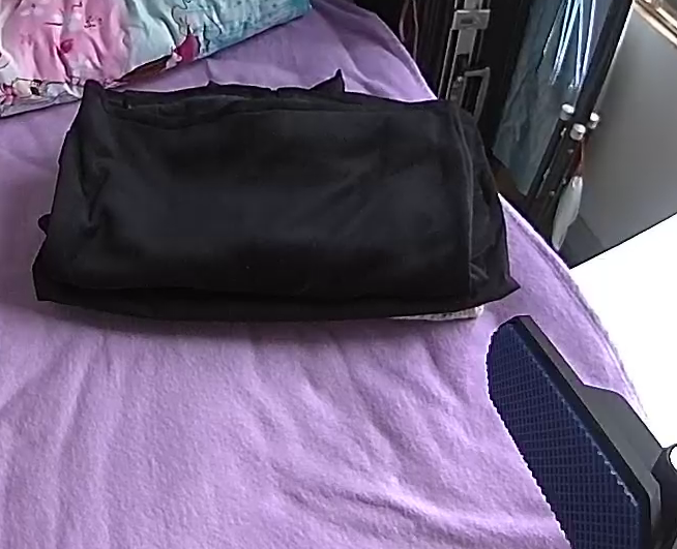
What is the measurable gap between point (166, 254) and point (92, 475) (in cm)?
26.1

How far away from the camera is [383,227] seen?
694mm

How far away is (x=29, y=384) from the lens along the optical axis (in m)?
0.697

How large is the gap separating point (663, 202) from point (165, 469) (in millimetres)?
1049

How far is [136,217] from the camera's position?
2.336ft

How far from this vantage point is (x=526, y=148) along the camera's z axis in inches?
51.74

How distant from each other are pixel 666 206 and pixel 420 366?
0.754m

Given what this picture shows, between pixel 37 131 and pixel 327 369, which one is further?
pixel 37 131

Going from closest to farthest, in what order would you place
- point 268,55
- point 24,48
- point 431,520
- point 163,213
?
point 431,520
point 163,213
point 24,48
point 268,55

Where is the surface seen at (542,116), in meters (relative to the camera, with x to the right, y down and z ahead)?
(0.424, -0.305, 1.233)

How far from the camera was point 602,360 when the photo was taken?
68.9 centimetres

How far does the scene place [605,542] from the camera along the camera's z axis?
8.6 centimetres

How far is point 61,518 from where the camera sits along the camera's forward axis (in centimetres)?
60.2

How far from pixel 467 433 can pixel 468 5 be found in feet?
2.531

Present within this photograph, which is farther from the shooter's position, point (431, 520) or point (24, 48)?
point (24, 48)

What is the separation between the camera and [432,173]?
0.737m

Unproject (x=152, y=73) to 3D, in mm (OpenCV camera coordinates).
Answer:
(-312, -337, 1010)

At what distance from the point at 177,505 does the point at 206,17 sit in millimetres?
757

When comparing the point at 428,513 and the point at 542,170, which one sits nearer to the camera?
the point at 428,513

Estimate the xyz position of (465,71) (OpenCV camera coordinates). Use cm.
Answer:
(25.9, -38.9, 120.4)

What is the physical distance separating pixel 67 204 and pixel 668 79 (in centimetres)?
106.2

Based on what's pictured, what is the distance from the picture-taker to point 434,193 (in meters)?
0.718

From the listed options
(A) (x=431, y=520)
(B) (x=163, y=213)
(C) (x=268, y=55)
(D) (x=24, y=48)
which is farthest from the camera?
(C) (x=268, y=55)
